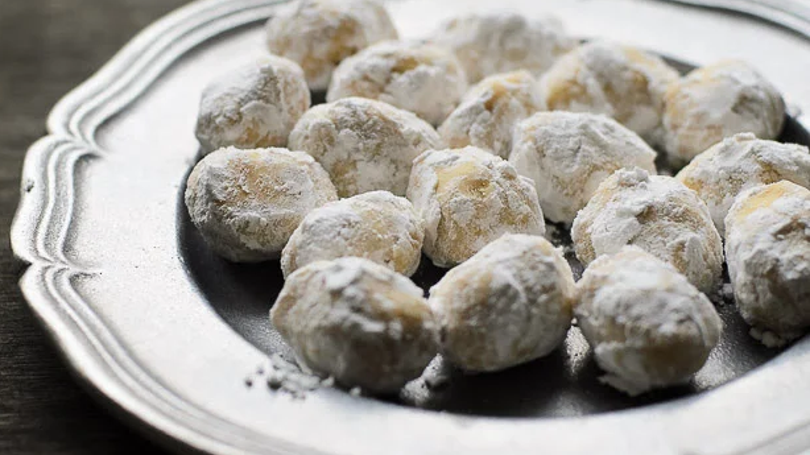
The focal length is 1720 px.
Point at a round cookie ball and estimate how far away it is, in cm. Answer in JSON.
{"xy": [356, 323], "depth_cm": 32.8}
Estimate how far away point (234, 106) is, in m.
0.412
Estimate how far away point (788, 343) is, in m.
0.349
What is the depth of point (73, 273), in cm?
36.9
